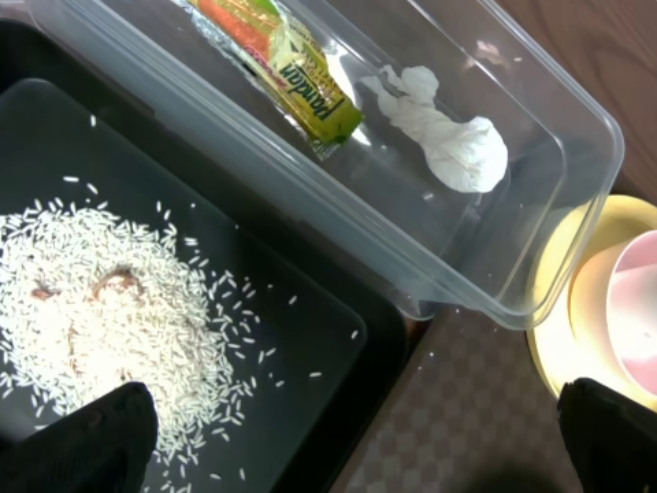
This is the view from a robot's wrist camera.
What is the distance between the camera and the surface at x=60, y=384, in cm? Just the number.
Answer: 23.6
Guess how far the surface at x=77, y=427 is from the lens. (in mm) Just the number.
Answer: 74
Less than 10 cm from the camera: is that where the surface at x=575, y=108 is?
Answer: Nope.
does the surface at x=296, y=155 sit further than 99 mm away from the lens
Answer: Yep.
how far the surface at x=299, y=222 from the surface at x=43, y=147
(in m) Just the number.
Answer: 0.142
